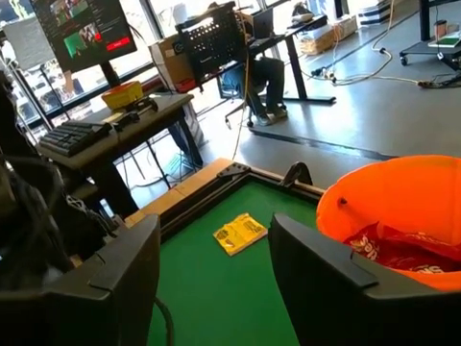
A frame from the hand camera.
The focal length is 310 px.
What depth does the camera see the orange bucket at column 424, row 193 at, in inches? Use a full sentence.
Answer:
Along the camera's viewing axis, the orange bucket at column 424, row 193 is 14.0 in out.
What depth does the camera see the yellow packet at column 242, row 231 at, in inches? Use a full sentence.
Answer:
Along the camera's viewing axis, the yellow packet at column 242, row 231 is 22.3 in out.
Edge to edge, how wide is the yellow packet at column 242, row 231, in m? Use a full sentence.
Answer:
The real width of the yellow packet at column 242, row 231 is roughly 0.077 m.
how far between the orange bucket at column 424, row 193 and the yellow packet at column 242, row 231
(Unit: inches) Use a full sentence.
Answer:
The 3D distance between the orange bucket at column 424, row 193 and the yellow packet at column 242, row 231 comes to 11.2 in.
